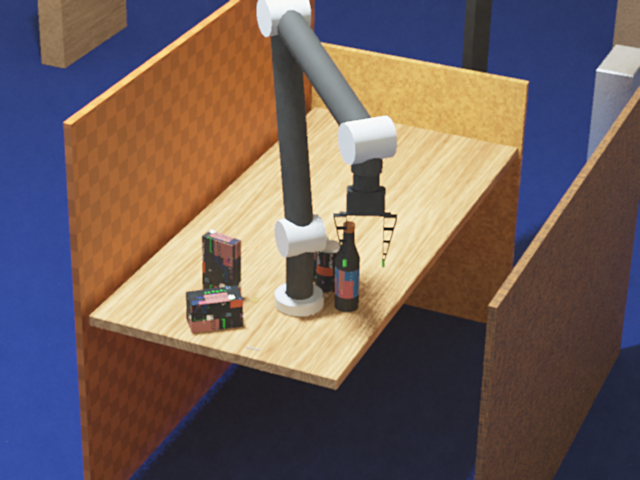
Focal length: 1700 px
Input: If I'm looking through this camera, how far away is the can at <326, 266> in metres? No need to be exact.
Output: ~4.2 metres.
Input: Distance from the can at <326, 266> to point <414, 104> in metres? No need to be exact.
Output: ~1.0 metres.
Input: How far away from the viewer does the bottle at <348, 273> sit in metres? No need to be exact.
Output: ~4.1 metres.
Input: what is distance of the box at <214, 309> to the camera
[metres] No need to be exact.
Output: ~4.1 metres.
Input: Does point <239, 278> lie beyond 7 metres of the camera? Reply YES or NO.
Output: NO.
